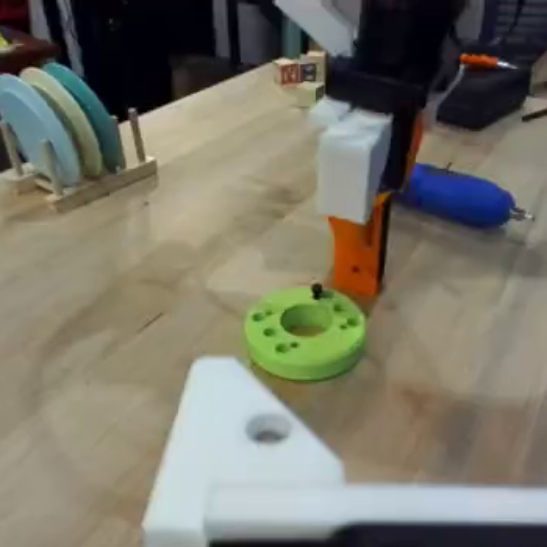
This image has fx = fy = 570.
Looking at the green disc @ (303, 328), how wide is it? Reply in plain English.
That'd be about 3.3 inches.
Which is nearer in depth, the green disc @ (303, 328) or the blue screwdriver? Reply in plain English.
the green disc
